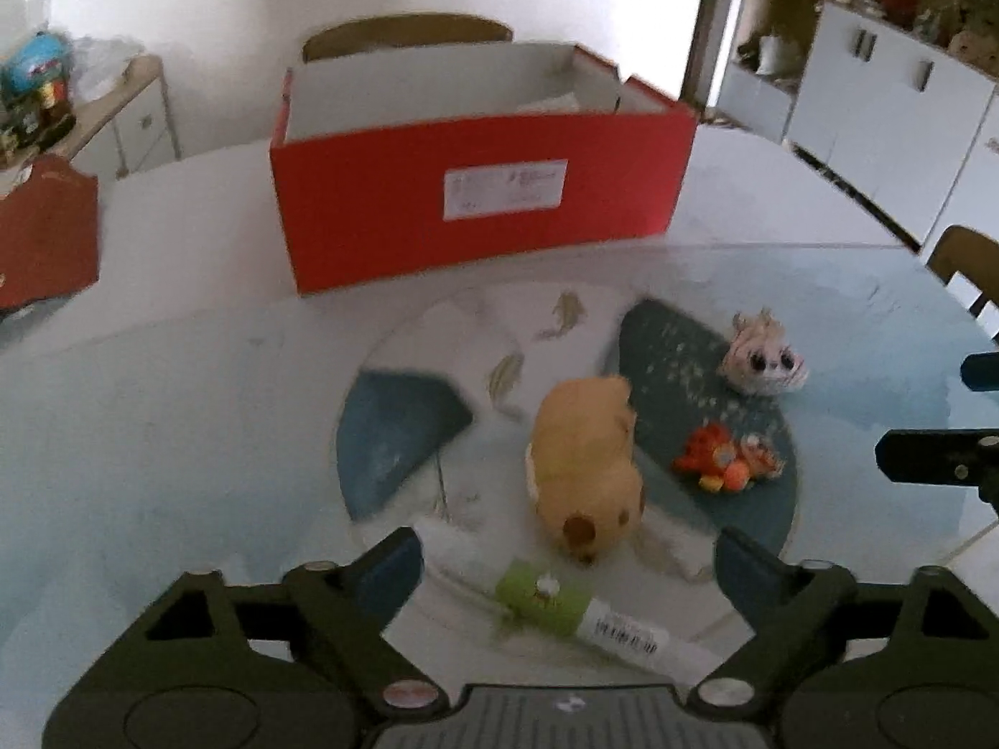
Before I do anything, I need to know how wide the tan bear toy is. Give it in cm. Number only. -> 4.6
What's your best estimate of how long the tan bear toy is, in cm? Number only. -> 7.8
Which of the pale round monster-face plush at (760, 364) or the tan bear toy is the shorter distance from the camera? -> tan bear toy
What distance separates the red box at (413, 159) from the camera, in cm? Number only. -> 28.4
